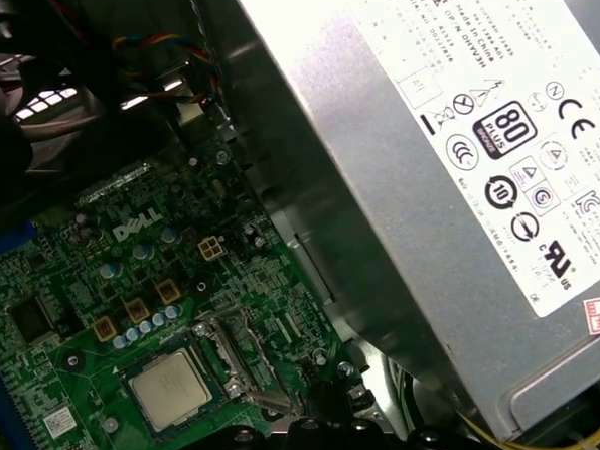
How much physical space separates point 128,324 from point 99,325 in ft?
0.045

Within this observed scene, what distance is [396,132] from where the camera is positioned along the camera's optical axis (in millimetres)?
80

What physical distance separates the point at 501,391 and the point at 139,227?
188 millimetres

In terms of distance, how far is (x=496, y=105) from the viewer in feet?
0.268

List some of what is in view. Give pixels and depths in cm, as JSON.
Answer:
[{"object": "white label", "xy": [464, 186], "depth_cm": 7.9}]

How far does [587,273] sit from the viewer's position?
0.079m

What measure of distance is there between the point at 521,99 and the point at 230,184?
16.0 centimetres

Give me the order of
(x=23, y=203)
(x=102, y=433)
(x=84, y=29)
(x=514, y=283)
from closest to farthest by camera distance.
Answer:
(x=514, y=283)
(x=84, y=29)
(x=23, y=203)
(x=102, y=433)

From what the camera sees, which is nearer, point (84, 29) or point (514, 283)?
point (514, 283)

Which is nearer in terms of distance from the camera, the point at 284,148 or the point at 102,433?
the point at 284,148

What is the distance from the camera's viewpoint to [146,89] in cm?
17.4

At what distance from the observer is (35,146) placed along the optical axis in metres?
0.152

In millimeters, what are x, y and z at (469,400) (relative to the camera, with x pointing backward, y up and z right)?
(-77, -34, 33)

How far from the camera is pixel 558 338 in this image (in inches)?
3.02

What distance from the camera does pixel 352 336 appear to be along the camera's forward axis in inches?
8.75

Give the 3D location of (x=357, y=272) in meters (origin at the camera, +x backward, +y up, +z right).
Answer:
(-0.116, -0.014, 0.017)

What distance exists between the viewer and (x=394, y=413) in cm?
21.6

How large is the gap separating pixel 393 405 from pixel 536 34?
192 mm
